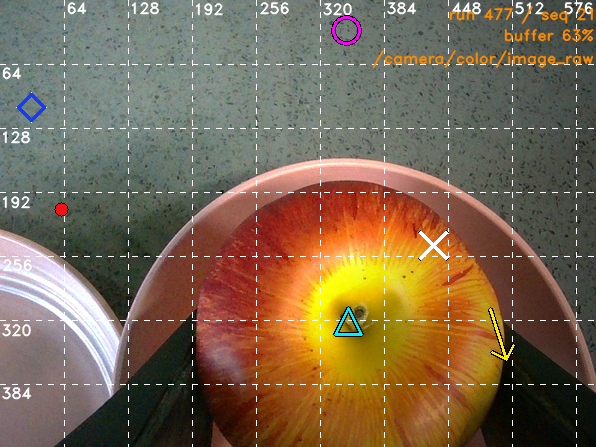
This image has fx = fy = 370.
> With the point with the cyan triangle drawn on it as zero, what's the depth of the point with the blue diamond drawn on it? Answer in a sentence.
The depth offset of the point with the blue diamond drawn on it relative to the point with the cyan triangle drawn on it is 0.126 meters.
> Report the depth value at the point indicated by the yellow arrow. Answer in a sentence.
The camera depth at the point indicated by the yellow arrow is 0.075 meters.
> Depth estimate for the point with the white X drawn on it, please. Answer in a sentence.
The image puts the point with the white X drawn on it at a depth of 0.076 meters.
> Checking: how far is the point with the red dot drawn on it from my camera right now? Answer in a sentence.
In this image, the depth of the point with the red dot drawn on it is roughly 0.176 meters.
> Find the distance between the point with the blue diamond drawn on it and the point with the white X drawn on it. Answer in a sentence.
The point with the blue diamond drawn on it and the point with the white X drawn on it are 0.222 meters apart.
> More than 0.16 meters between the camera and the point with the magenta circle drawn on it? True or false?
true
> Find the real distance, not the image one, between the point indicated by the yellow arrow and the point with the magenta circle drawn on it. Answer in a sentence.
The Euclidean distance from the point indicated by the yellow arrow to the point with the magenta circle drawn on it measures 0.209 meters.
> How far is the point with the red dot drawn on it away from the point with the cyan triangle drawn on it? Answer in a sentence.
The distance from the point with the red dot drawn on it to the point with the cyan triangle drawn on it is 0.163 meters.
